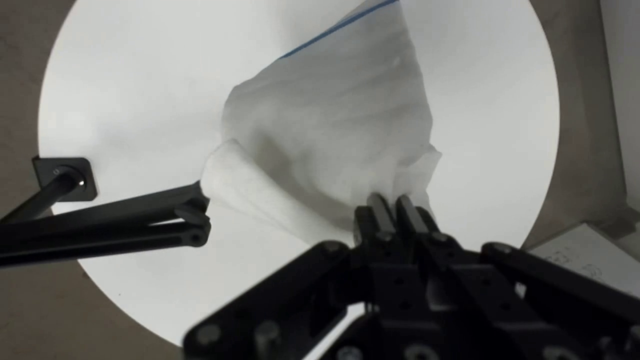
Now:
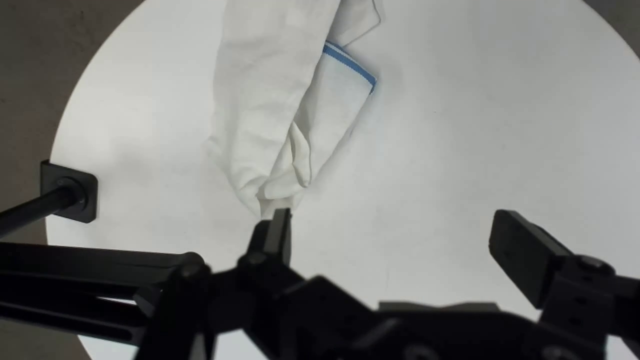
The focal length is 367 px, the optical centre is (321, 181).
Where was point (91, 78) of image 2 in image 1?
[56, 71]
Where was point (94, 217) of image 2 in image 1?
[96, 193]
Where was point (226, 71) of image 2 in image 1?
[177, 37]
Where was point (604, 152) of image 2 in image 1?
[486, 33]
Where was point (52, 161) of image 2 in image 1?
[42, 155]
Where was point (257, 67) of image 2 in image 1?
[203, 27]
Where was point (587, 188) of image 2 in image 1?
[480, 64]
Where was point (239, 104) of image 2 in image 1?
[196, 63]
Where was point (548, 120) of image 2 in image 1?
[441, 18]
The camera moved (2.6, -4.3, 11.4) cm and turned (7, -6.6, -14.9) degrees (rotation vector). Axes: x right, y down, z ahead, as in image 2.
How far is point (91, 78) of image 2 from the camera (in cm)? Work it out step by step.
In image 1: (56, 71)
Lens distortion: small
Corrected for the turn = (56, 71) rotated by (-7, 6.6, 14.9) degrees = (150, 71)
Disparity in x = 150 - 91 = 59 px
Pixels from centre = 150 - 321 = -171 px
Depth = (focal length * move right - pixels from centre * move ahead) / disparity = (367 * 2.6 - (-171) * 11.4) / 59 = (954.2 - (-1949.4)) / 59 = 2903.6 / 59 = 49.2 cm
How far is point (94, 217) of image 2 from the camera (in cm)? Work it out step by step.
In image 1: (96, 193)
Lens distortion: small
Corrected for the turn = (96, 193) rotated by (-7, 6.6, 14.9) degrees = (148, 186)
Disparity in x = 148 - 94 = 54 px
Pixels from centre = 148 - 321 = -173 px
Depth = (focal length * move right - pixels from centre * move ahead) / disparity = (367 * 2.6 - (-173) * 11.4) / 54 = (954.2 - (-1972.2)) / 54 = 2926.4 / 54 = 54.2 cm
